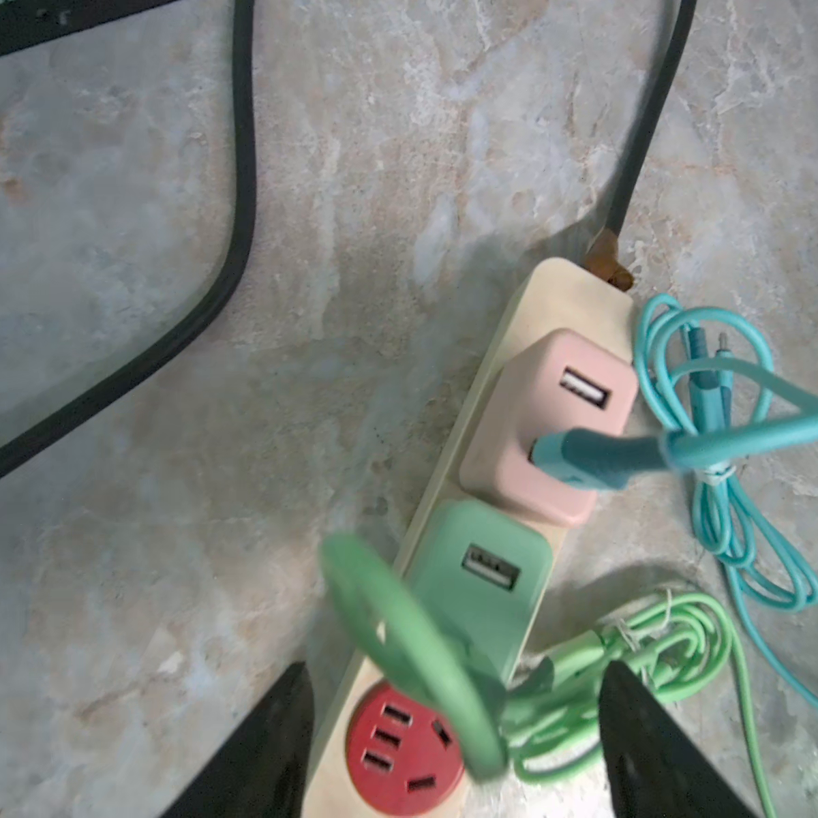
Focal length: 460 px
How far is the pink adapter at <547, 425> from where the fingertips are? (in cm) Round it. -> 6 cm
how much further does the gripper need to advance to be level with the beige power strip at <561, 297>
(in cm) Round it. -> 11 cm
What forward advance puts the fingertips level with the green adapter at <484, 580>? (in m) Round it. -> 0.03 m
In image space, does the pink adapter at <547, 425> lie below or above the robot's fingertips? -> above
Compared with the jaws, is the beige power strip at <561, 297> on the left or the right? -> right
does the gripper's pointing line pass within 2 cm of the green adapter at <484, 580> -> yes
